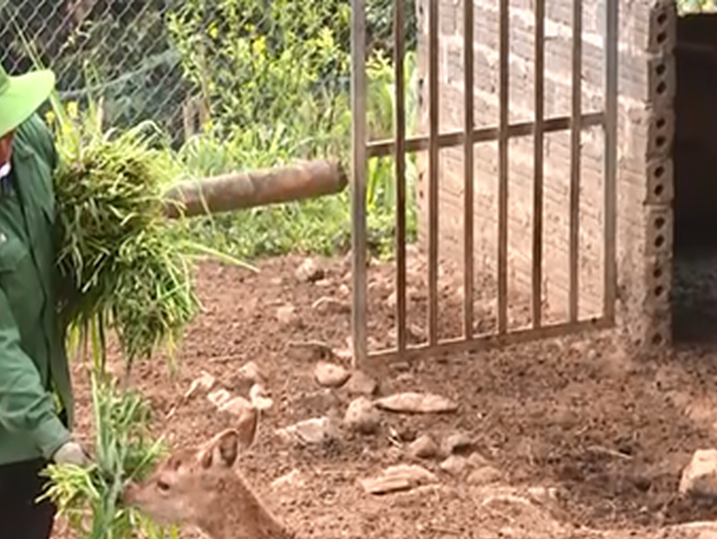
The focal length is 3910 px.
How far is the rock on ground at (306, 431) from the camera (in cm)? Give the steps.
Endpoints: (277, 436), (331, 422)
Real span ≈ 22.3 cm
Span in the image = √((331 − 277)² + (436 − 422)²) = 56 px
Distance = focal length × real span ÷ span in the image = 3910 × 22.3 ÷ 56 = 1557.0 cm
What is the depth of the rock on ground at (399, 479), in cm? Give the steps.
Endpoints: (359, 484), (434, 473)
Real span ≈ 27.9 cm
Span in the image = √((434 − 359)² + (484 − 473)²) = 76 px
Distance = focal length × real span ÷ span in the image = 3910 × 27.9 ÷ 76 = 1435.4 cm
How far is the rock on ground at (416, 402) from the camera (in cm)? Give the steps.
Endpoints: (374, 402), (457, 403)
Real span ≈ 34.1 cm
Span in the image = √((457 − 374)² + (403 − 402)²) = 83 px
Distance = focal length × real span ÷ span in the image = 3910 × 34.1 ÷ 83 = 1606.4 cm
